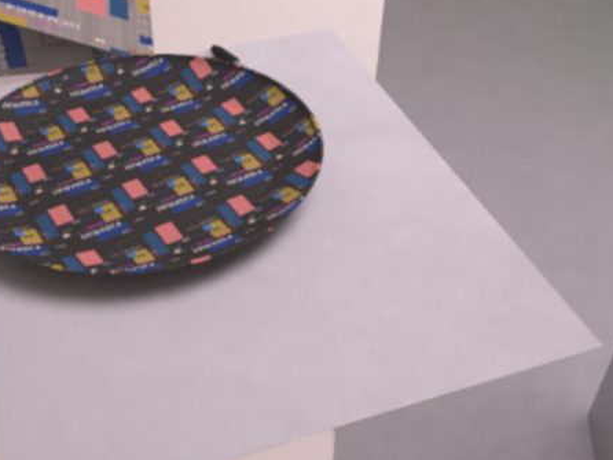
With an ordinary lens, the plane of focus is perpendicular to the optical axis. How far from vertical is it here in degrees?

41

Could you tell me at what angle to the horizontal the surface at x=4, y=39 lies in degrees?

90

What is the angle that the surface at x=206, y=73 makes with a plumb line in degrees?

67

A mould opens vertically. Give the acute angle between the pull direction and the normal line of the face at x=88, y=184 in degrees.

0

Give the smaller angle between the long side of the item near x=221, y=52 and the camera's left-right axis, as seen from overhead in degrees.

51

